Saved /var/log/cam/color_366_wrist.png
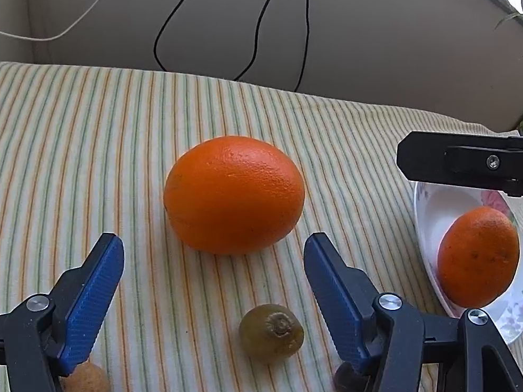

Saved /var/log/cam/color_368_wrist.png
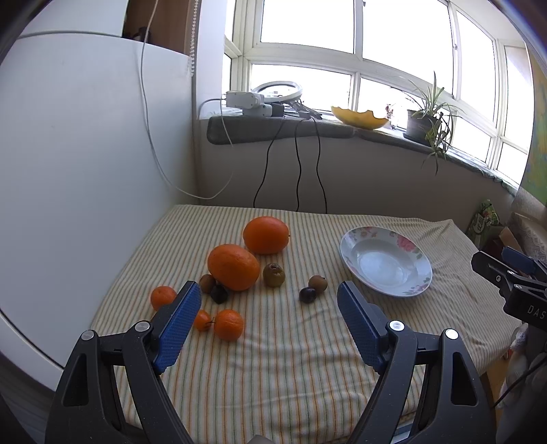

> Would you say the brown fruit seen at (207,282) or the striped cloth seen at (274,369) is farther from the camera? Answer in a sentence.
Out of the brown fruit seen at (207,282) and the striped cloth seen at (274,369), the one further from the camera is the brown fruit.
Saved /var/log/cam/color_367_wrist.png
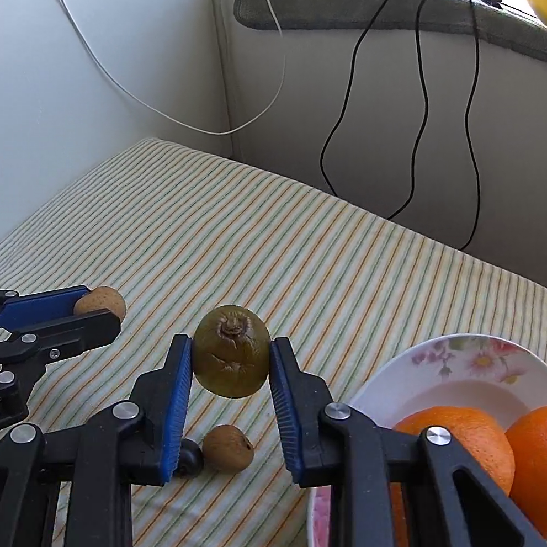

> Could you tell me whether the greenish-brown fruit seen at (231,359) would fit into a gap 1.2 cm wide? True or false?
False.
